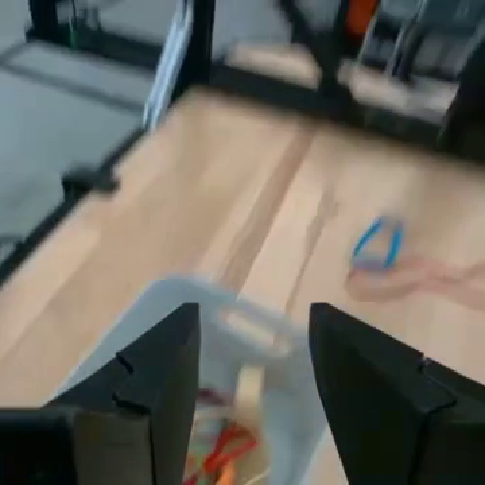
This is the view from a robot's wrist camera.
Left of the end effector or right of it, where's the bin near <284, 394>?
right

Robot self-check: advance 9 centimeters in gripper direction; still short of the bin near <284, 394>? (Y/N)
Y

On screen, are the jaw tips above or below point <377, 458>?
above

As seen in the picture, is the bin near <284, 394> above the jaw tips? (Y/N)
N

